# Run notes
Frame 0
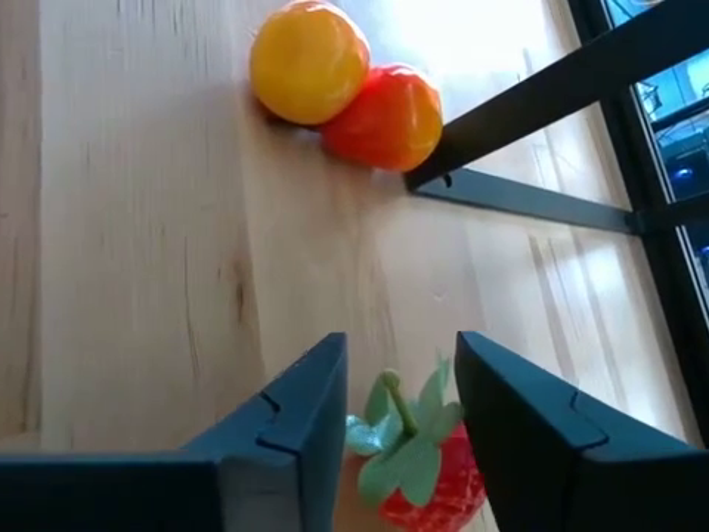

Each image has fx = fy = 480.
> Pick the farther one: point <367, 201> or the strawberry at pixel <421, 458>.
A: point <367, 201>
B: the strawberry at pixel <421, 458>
A
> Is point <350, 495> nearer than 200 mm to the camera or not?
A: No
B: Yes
B
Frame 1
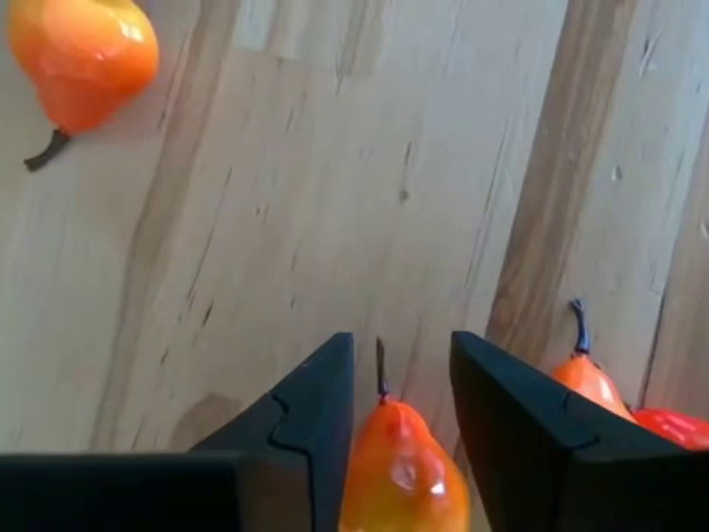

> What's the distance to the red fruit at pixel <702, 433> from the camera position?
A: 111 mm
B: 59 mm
A
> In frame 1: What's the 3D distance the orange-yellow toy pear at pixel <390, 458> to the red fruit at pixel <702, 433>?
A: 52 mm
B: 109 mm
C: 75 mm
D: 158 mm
C
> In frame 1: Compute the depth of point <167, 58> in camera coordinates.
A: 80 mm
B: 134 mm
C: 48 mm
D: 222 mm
B
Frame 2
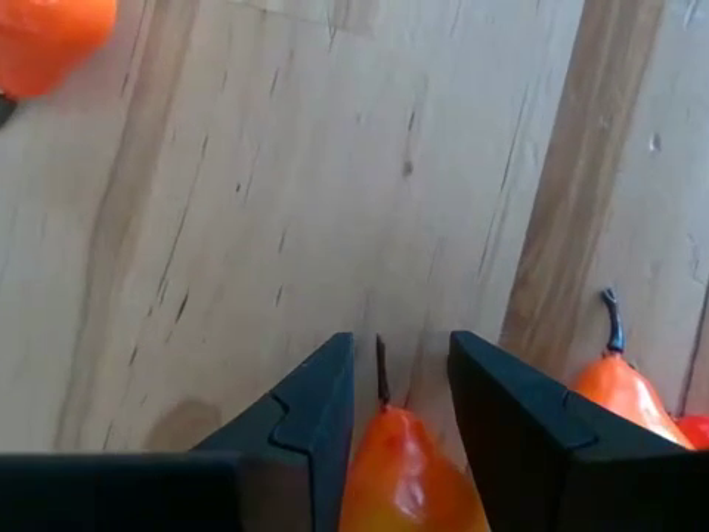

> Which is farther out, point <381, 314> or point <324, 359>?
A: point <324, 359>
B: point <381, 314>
B
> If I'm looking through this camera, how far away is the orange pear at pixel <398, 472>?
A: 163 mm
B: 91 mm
B
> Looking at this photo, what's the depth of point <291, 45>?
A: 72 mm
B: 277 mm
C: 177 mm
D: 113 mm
D
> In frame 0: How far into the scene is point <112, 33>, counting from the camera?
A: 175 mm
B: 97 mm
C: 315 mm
B
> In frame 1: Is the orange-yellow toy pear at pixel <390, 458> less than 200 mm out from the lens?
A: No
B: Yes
B
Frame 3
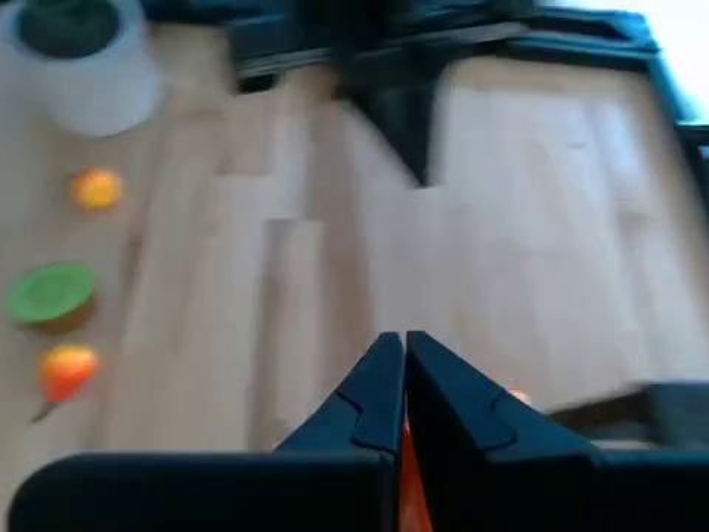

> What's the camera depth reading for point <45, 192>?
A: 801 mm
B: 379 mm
B
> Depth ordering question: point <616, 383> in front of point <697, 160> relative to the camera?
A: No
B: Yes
B
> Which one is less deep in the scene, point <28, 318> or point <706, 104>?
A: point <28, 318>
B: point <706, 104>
A
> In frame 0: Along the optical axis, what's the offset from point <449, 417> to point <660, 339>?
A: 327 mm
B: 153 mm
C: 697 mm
B
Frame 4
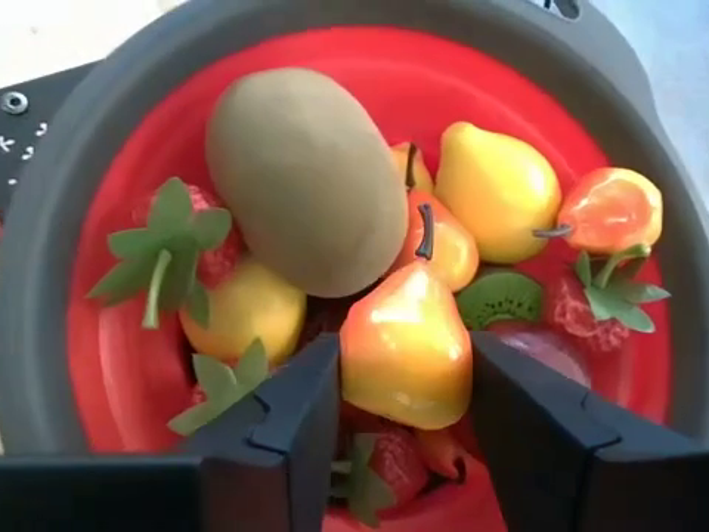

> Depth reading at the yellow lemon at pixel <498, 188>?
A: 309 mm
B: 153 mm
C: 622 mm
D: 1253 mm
B
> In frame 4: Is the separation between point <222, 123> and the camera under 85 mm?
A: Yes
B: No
B
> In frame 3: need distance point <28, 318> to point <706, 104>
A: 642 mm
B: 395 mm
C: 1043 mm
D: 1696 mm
A
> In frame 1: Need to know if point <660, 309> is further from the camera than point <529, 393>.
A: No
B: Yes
B
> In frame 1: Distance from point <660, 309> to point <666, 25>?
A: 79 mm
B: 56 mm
A
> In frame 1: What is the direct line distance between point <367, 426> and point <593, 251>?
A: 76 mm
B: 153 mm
A
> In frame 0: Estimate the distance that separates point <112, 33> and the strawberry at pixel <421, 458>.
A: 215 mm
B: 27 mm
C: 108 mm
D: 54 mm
C
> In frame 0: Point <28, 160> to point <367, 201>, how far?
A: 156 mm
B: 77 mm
B
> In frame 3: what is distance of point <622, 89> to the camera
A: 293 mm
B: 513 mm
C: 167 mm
B
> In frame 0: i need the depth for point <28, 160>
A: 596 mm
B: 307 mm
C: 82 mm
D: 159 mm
C
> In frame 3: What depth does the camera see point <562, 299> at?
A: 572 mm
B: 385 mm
B
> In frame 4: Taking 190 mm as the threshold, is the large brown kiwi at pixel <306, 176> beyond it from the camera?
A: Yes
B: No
B
